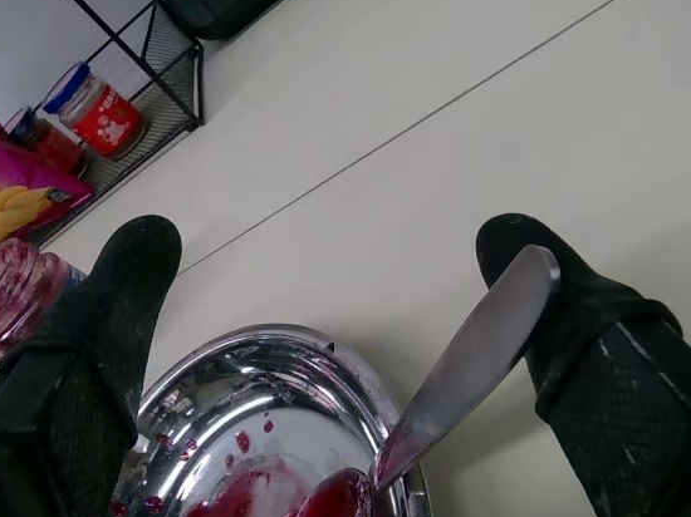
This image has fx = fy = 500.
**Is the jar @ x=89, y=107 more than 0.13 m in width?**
No

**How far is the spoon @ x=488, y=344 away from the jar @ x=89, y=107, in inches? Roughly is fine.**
Approx. 18 in

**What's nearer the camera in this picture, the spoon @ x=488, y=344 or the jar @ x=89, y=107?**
The spoon

